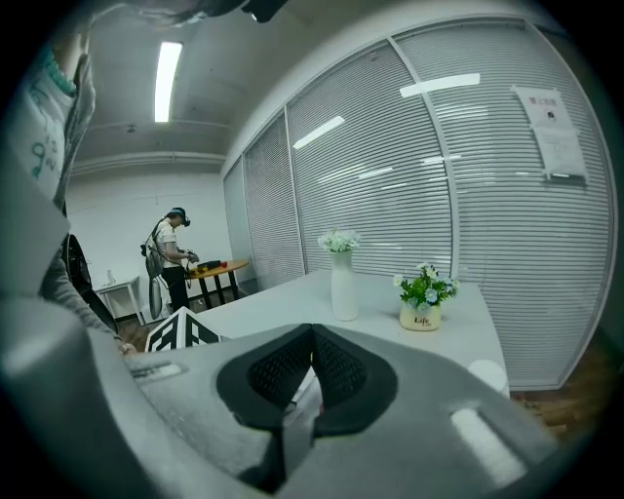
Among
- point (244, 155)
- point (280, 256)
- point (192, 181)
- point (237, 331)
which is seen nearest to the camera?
point (237, 331)

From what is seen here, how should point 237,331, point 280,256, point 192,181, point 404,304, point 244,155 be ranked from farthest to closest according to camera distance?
point 192,181, point 244,155, point 280,256, point 237,331, point 404,304

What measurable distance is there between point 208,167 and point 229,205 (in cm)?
121.1

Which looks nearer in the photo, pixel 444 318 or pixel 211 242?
pixel 444 318

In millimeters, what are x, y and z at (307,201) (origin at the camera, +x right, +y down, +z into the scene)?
(-48, -409, 1205)

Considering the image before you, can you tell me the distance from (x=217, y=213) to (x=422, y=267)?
3.506m

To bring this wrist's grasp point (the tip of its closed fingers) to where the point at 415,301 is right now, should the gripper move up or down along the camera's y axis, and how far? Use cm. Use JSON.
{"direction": "down", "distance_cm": 8.4}

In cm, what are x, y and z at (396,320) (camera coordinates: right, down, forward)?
(27.3, 23.2, 42.0)

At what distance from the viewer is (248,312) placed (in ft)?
1.925

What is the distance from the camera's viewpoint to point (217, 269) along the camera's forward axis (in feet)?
5.609

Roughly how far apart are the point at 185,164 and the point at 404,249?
4.109 meters

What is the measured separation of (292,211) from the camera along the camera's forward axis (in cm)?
134.8

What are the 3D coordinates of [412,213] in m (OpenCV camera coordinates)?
(0.537, -0.194, 0.696)

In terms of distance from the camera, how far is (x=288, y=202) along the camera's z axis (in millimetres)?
1375

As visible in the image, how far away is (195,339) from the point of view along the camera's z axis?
0.349 ft

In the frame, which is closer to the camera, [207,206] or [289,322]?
[289,322]

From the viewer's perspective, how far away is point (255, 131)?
1583 millimetres

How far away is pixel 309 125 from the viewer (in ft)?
3.407

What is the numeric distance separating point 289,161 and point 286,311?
129.4 centimetres

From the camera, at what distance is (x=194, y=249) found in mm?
2515

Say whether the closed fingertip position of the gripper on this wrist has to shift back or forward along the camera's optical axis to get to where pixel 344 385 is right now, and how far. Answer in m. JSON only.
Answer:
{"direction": "back", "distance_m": 0.044}

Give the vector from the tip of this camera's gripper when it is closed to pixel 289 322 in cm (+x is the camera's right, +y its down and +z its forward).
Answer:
(-8.1, 20.9, 39.2)

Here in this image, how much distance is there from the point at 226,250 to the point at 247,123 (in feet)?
8.065

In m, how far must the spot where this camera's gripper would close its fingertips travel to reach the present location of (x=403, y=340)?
0.384

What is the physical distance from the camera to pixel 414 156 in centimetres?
61.8

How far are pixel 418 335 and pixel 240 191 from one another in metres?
2.643

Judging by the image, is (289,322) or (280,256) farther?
(280,256)
